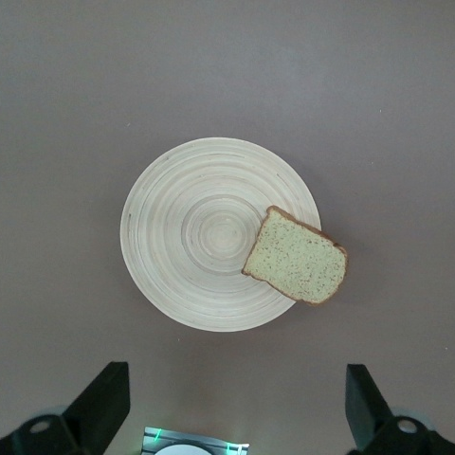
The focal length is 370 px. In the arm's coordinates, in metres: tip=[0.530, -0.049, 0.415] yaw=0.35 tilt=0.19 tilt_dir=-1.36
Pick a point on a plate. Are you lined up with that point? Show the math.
Plate: at (194, 247)
Spot straight below the gripper: (261, 200)
Gap right in the image ≈ -0.107 m
Gap up in the image ≈ -0.074 m
Image right, in the arm's axes = (cos(yaw), sin(yaw)) = (cos(0.35), sin(0.35)) = (0.939, 0.343)
Image up, in the arm's axes = (-sin(yaw), cos(yaw)) = (-0.343, 0.939)
Move = gap right × image right + gap up × image up = -0.107 × (0.939, 0.343) + (-0.074) × (-0.343, 0.939) = (-0.075, -0.106) m
Target = tip + move = (0.530, -0.049) + (-0.075, -0.106) = (0.455, -0.155) m
Length of the move = √((-0.075)² + (-0.106)²) = 0.130 m
Lined up (within 0.02 m)? 0.130 ≥ 0.02, so no
